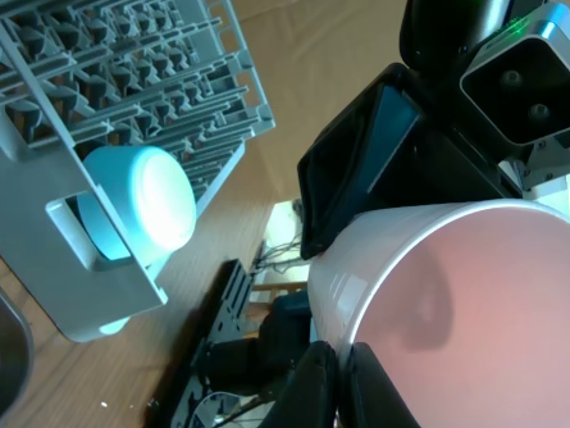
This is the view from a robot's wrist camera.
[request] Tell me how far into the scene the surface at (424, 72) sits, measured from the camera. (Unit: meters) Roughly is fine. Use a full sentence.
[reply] In camera coordinates, the surface at (424, 72) has a depth of 0.24 meters.
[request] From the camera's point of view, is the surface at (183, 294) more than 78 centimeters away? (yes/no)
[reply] No.
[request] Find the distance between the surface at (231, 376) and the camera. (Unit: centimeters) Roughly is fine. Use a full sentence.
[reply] The camera sees the surface at (231, 376) at a depth of 48 centimeters.
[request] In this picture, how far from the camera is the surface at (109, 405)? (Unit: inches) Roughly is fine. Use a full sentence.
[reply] The z-distance from the camera to the surface at (109, 405) is 16 inches.
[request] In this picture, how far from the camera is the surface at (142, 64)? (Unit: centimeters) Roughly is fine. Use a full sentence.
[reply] The range from the camera to the surface at (142, 64) is 55 centimeters.
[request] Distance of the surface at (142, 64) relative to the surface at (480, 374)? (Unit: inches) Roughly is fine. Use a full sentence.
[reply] A straight line from the surface at (480, 374) to the surface at (142, 64) would be 22 inches long.
